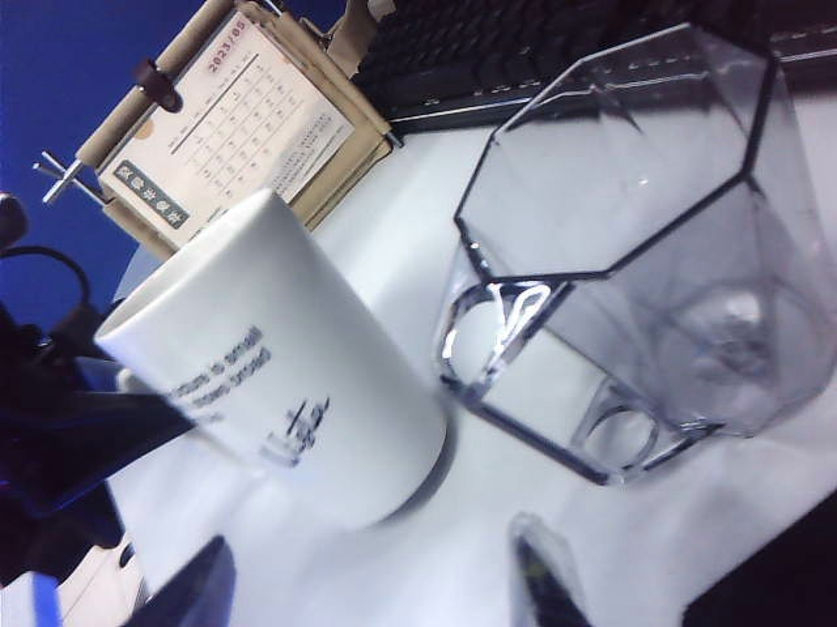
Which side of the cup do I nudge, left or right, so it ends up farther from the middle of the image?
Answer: Right.
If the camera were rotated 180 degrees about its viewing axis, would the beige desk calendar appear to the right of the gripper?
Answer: Yes.
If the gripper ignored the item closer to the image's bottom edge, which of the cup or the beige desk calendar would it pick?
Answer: The beige desk calendar.
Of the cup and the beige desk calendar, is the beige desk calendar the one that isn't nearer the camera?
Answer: Yes.
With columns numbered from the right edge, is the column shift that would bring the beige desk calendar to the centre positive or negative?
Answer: Negative.
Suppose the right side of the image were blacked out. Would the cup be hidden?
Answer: No.
